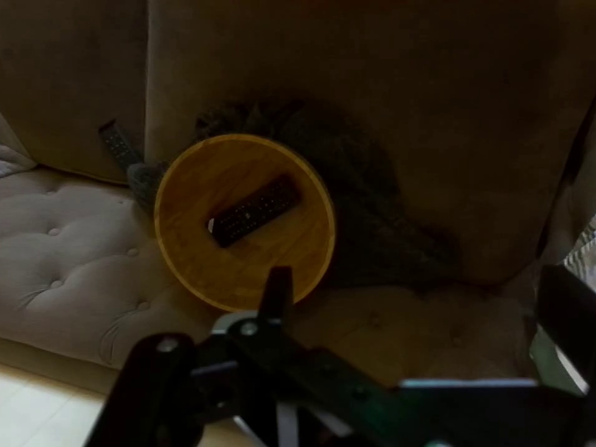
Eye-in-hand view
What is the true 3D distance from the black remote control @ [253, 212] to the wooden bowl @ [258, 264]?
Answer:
9.3 centimetres
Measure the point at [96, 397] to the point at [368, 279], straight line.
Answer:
51.6 centimetres
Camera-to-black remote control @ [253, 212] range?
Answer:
78.6 centimetres
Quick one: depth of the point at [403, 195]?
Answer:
82.3 centimetres
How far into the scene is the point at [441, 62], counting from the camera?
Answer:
73.1 centimetres
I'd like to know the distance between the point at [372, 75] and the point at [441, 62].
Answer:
11.5 centimetres
